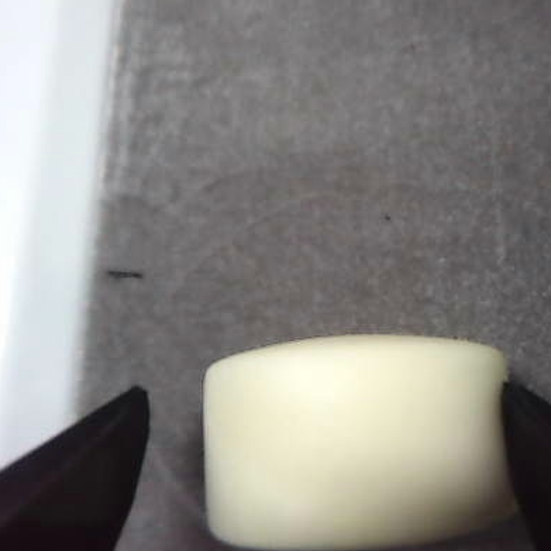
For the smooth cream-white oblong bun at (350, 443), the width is 1.3 inches.
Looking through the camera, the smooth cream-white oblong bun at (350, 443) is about 4.0 inches away.
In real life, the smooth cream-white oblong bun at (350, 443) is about 2.1 inches long.
